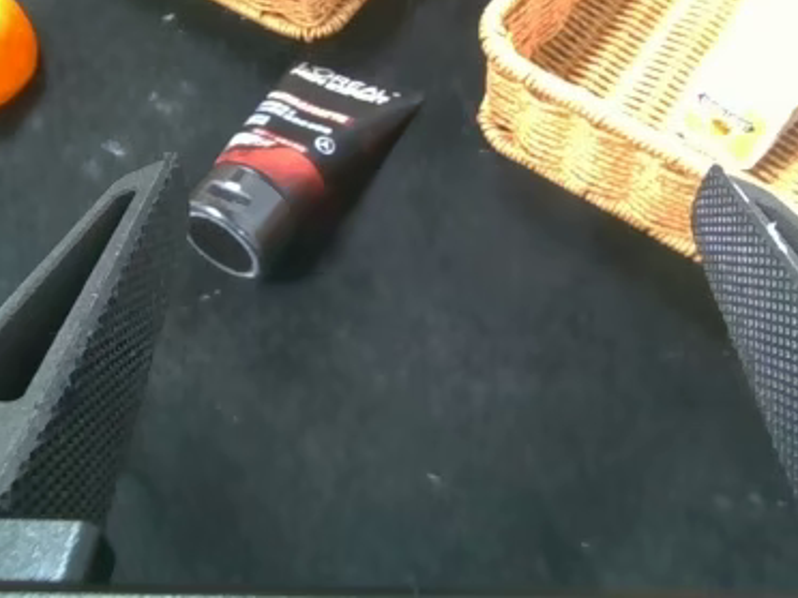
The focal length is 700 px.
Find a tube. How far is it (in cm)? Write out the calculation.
Position in the image: (309, 146)
Edge pixels: (245, 122), (333, 193)
Apparent span = sqrt((333 - 245)**2 + (193 - 122)**2) = 113 px
Real span ~ 5.4 cm
Depth = focal length * real span / apparent span = 700 * 5.4 / 113 = 33.5 cm
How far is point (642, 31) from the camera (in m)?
0.365
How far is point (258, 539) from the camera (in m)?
0.278
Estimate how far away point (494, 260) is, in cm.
32.0
